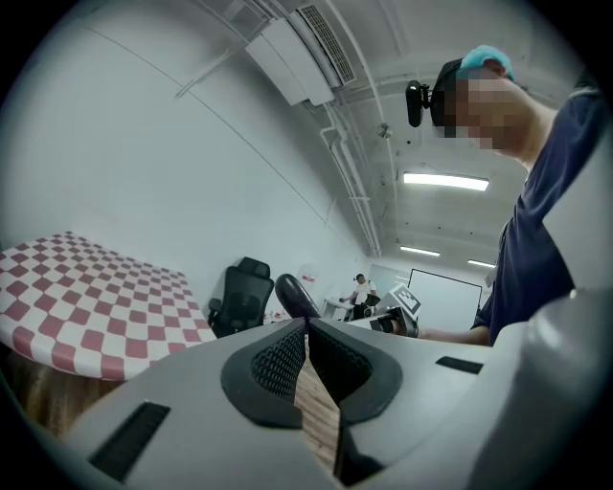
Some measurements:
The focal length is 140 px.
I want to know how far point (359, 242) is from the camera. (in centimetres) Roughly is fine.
408

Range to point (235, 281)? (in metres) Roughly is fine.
1.26

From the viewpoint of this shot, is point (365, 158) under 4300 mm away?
Yes

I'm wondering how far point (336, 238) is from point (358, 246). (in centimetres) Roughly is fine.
146

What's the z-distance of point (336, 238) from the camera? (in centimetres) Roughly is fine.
292

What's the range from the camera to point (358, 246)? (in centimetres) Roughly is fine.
406

